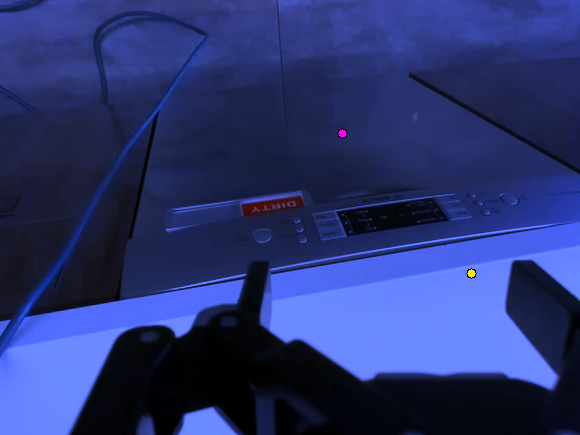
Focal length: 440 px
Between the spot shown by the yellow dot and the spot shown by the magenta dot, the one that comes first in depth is the spot shown by the yellow dot.
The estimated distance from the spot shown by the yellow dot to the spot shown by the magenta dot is sixteen inches.
